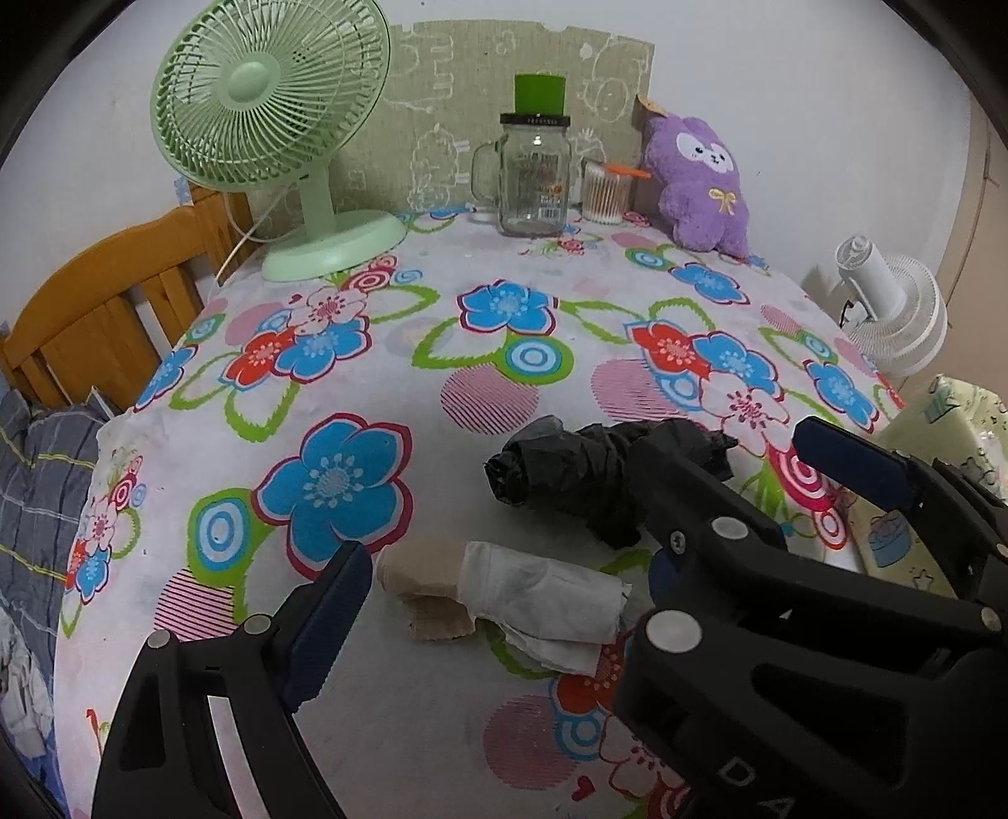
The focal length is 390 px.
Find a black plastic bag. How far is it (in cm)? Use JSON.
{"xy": [551, 467], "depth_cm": 13.1}
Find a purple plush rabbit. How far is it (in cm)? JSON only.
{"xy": [687, 157], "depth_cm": 34.4}
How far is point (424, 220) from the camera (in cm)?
42.0
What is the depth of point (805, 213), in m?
0.472
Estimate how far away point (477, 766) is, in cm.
9.8
